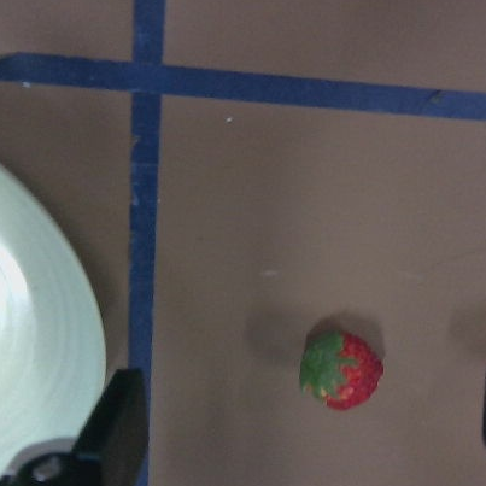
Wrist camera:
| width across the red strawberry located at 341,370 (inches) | 1.2 |
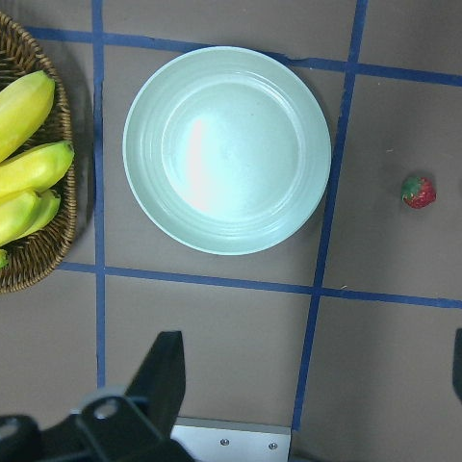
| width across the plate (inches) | 7.7 |
